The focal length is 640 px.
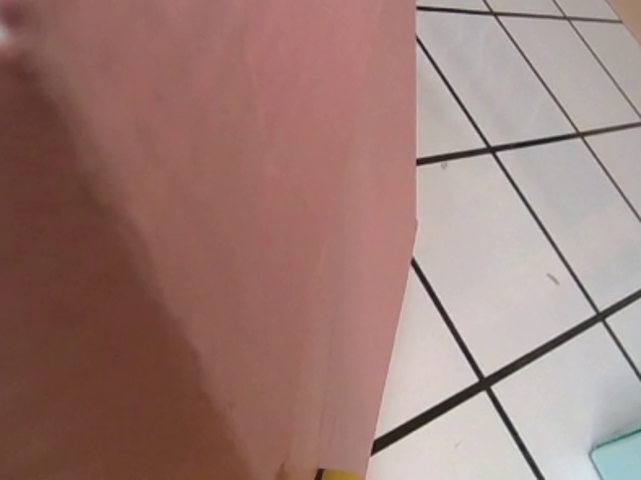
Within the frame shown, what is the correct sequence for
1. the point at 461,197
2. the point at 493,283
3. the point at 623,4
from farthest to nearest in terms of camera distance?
the point at 623,4
the point at 461,197
the point at 493,283

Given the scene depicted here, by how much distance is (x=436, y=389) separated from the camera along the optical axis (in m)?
0.233

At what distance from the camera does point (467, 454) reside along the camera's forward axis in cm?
22.4

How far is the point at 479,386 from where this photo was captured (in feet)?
0.804

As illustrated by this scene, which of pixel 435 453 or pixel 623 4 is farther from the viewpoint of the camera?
pixel 623 4

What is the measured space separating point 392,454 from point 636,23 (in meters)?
0.518

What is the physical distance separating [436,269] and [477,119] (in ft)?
0.388

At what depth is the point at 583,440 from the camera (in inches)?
10.27

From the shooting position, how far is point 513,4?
0.462 meters

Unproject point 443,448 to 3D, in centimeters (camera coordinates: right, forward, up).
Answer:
(4.2, 22.0, -7.2)

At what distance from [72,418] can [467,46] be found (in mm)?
383

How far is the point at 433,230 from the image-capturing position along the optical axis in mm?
281

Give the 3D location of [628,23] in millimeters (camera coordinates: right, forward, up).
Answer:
(265, 577, 185)

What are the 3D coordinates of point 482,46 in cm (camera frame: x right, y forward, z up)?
(9.7, 40.0, 11.6)

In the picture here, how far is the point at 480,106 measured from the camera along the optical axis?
36.0 centimetres

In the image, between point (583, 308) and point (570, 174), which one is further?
point (570, 174)

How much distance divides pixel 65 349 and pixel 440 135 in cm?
29.6

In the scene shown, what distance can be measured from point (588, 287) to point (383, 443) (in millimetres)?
167

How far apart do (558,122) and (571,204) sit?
0.225 ft

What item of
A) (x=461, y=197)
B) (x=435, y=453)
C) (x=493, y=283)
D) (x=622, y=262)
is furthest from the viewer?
(x=622, y=262)

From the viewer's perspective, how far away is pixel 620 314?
326 millimetres

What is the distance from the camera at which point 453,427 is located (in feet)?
0.745
